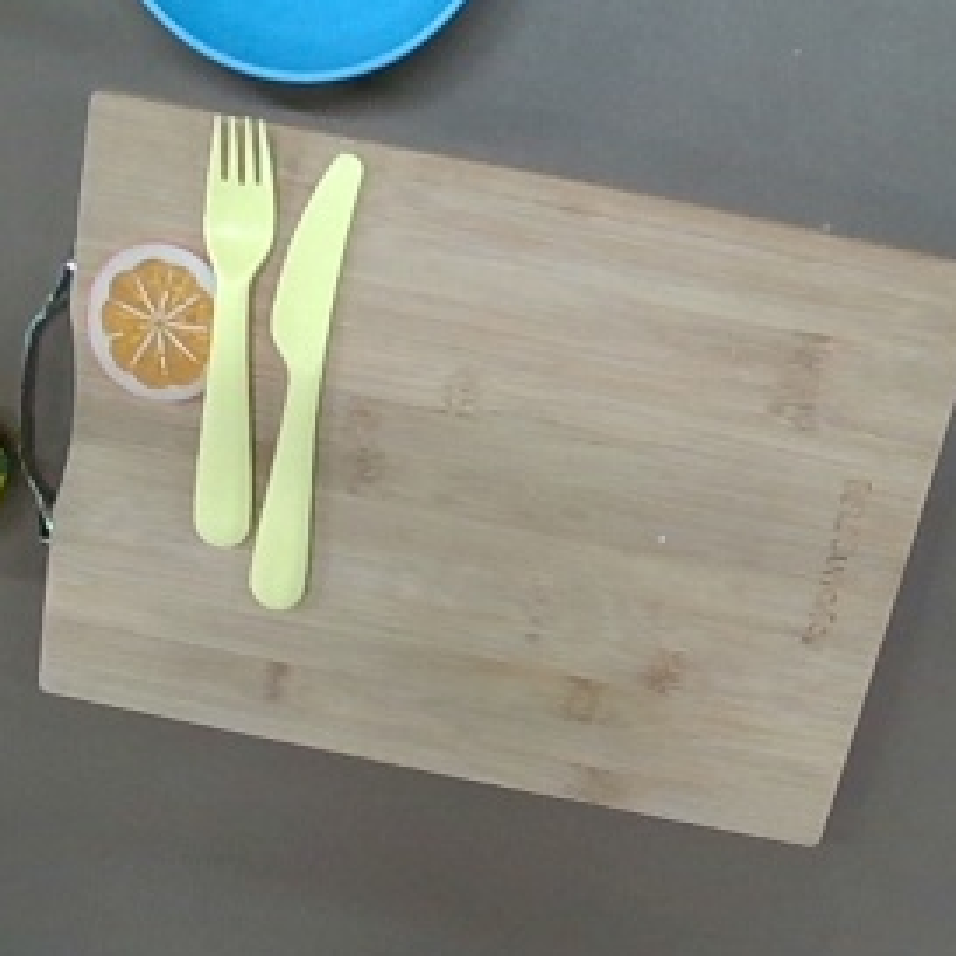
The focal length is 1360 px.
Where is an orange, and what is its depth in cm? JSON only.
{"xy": [155, 288], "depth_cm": 49.8}
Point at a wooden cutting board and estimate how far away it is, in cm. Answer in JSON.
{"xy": [635, 428], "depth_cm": 50.8}
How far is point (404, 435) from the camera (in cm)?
51.4
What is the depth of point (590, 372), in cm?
50.2
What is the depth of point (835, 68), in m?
0.477
